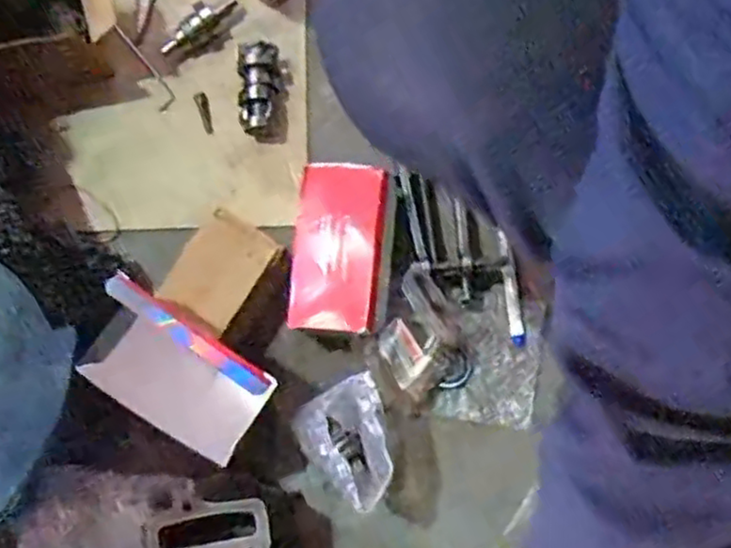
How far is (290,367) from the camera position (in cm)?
57.6

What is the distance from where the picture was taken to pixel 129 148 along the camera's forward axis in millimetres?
592

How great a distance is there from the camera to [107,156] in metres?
0.59

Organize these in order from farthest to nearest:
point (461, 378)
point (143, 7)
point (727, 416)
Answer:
point (143, 7)
point (461, 378)
point (727, 416)

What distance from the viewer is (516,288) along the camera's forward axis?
561mm

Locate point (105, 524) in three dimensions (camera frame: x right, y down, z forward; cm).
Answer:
(-18.6, 18.0, 50.6)

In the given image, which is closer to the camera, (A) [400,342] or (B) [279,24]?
(A) [400,342]

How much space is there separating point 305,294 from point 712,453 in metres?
0.33

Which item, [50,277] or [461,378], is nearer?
[50,277]

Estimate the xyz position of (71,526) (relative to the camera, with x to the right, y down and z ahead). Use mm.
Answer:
(-206, 178, 498)

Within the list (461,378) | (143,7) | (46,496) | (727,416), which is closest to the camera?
(727,416)

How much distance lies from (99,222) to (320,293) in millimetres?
209

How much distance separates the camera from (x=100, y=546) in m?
0.51

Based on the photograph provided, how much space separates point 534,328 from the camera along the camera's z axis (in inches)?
22.16

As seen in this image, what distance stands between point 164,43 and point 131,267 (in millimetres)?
194

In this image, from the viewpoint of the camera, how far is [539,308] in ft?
1.84

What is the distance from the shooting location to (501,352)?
0.56 meters

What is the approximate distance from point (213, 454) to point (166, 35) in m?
0.36

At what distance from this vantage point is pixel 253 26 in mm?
600

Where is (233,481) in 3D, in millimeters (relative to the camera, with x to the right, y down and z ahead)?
(-101, 158, 537)

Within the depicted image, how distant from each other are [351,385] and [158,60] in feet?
1.08

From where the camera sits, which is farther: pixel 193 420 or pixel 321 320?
pixel 193 420

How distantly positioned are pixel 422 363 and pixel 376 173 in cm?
14.8
